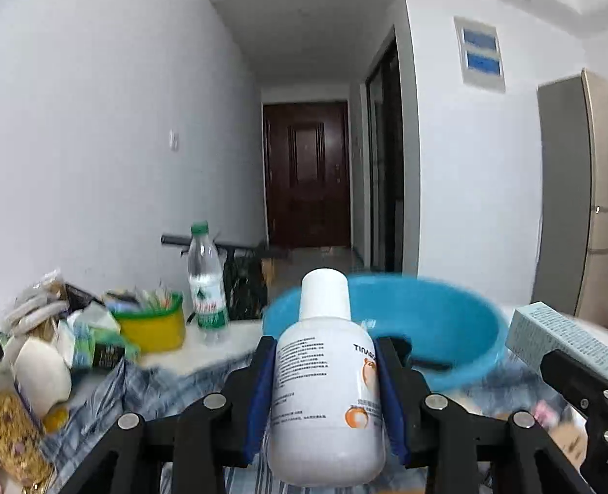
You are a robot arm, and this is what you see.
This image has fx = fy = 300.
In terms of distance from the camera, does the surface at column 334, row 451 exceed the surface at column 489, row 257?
Nope.

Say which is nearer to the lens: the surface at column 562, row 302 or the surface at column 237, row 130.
The surface at column 562, row 302.

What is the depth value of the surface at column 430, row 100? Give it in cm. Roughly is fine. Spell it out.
One hundred forty-four centimetres.

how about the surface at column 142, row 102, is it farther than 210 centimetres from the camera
Nope.

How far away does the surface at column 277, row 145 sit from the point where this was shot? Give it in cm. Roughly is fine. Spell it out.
Four hundred eleven centimetres.

